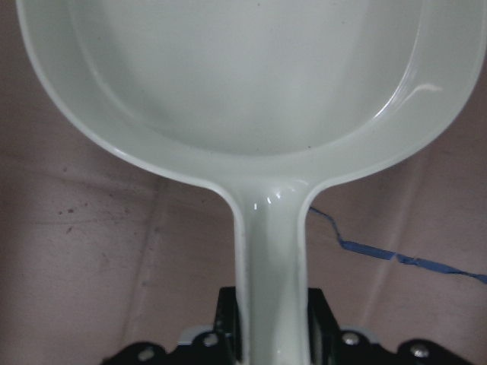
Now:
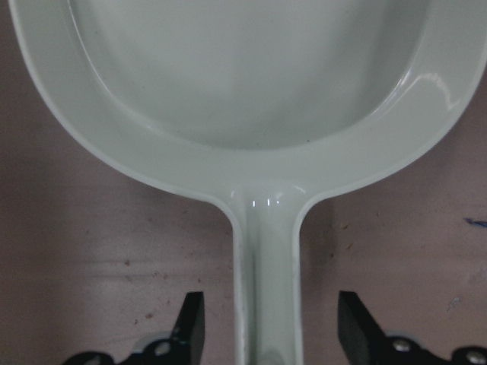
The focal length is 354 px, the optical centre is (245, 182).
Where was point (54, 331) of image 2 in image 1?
[2, 205]
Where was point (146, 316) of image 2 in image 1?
[68, 211]
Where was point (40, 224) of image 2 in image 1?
[14, 129]
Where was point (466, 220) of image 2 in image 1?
hidden
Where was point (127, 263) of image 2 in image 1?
[65, 170]
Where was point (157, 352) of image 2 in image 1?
on the gripper
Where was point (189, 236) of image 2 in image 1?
[111, 163]
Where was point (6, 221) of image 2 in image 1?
out of view
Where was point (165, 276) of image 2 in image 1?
[88, 186]
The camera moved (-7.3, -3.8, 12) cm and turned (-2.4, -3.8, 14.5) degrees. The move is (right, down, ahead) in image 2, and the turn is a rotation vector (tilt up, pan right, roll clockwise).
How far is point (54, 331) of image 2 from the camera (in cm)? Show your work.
In image 1: (2, 205)
Lens distortion: small
Corrected for the turn = (2, 205) rotated by (2.4, 3.8, -14.5) degrees = (47, 244)
Shift in y = 244 - 331 = -87 px
Pixels from centre = 244 - 182 = 62 px
Depth = (focal length * move down - pixels from centre * move ahead) / shift = (354 * (-3.8) - 62 * 12) / (-87) = (-1345.2 - 744) / (-87) = -2089.2 / (-87) = 24.0 cm
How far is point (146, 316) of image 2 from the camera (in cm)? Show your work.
In image 1: (68, 211)
Lens distortion: small
Corrected for the turn = (68, 211) rotated by (2.4, 3.8, -14.5) degrees = (107, 235)
Shift in y = 235 - 316 = -81 px
Pixels from centre = 235 - 182 = 53 px
Depth = (focal length * move down - pixels from centre * move ahead) / shift = (354 * (-3.8) - 53 * 12) / (-81) = (-1345.2 - 636) / (-81) = -1981.2 / (-81) = 24.5 cm
